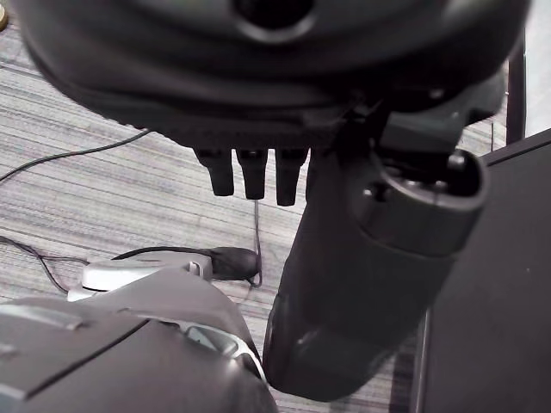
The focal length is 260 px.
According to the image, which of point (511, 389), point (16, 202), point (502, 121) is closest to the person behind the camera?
point (511, 389)

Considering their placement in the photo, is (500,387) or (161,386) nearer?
(161,386)

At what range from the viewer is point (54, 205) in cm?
54.4

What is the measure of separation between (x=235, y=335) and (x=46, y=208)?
24.28 inches

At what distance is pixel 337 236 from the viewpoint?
0.269 ft

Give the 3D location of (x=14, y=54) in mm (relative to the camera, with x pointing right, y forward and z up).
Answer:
(-588, 569, 360)

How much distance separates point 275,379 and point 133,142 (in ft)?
2.02

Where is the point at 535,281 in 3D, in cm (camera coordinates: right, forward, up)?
(27.0, 27.0, -7.0)

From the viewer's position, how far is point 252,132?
0.220 ft

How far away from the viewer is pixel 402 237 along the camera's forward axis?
6.9 centimetres

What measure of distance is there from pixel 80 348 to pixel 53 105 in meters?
0.72

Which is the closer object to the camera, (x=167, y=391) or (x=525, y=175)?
(x=167, y=391)

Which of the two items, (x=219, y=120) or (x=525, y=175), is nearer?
(x=219, y=120)

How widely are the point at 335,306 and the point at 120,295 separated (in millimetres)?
117

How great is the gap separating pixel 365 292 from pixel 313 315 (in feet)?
0.10

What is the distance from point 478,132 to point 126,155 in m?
0.97

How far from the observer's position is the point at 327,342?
0.11 m

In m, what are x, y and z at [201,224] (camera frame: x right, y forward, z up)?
(-0.173, 0.596, -0.022)

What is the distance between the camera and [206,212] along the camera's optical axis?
23.75 inches

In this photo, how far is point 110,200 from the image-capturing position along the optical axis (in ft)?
1.86

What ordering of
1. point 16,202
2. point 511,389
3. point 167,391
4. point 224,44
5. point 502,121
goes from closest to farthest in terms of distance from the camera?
1. point 224,44
2. point 167,391
3. point 511,389
4. point 16,202
5. point 502,121

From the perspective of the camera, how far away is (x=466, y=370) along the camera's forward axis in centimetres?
32.3

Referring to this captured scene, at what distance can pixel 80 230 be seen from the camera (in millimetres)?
546
